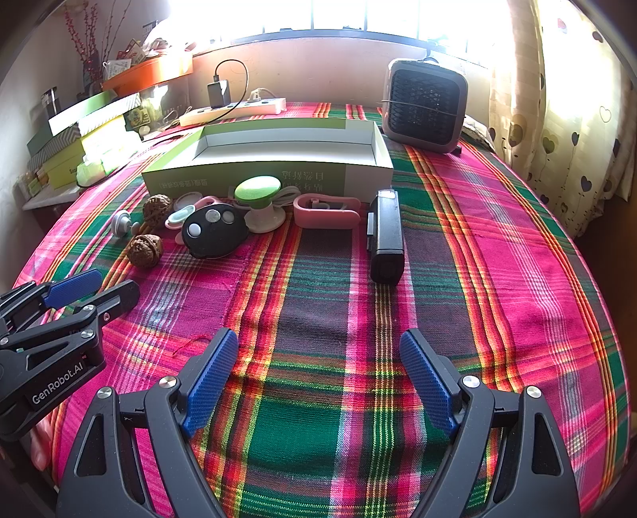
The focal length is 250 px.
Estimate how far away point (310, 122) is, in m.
0.275
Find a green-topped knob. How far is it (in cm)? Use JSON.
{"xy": [258, 191], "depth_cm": 15.9}
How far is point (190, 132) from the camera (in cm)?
39.8
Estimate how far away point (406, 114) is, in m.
0.269
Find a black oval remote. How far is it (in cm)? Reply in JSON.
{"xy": [215, 231], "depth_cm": 15.4}
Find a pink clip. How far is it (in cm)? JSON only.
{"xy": [327, 210], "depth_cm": 16.4}
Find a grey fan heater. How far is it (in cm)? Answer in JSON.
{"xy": [423, 106], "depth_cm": 25.0}
